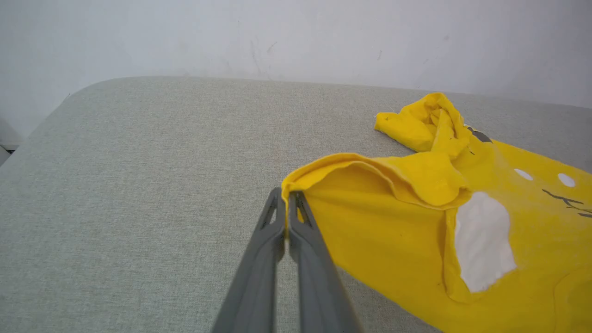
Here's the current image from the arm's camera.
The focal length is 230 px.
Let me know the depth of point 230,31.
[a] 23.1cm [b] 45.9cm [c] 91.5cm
[b] 45.9cm

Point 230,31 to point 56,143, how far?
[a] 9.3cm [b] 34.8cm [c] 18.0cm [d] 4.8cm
[b] 34.8cm

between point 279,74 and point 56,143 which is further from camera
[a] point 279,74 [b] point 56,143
[a] point 279,74

